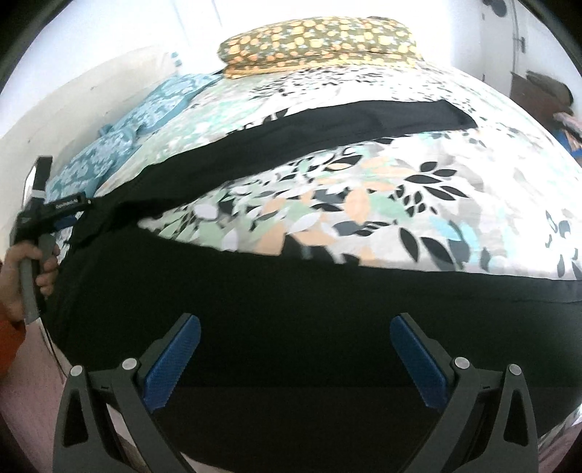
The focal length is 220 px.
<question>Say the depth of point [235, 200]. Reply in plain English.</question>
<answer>Seen from the camera, point [235, 200] lies at a depth of 27.6 cm.</answer>
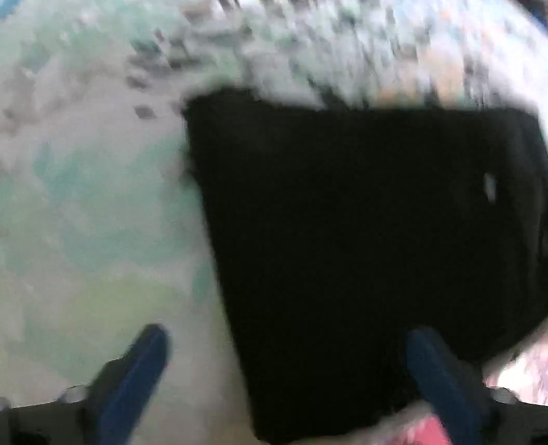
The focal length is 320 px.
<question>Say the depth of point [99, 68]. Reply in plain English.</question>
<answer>Seen from the camera, point [99, 68] lies at a depth of 31.8 cm.</answer>
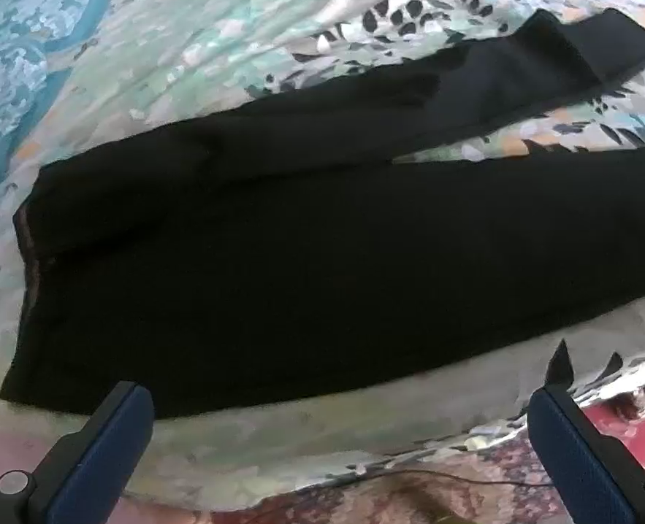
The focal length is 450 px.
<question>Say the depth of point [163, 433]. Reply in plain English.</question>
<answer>Seen from the camera, point [163, 433] lies at a depth of 32.3 cm.</answer>
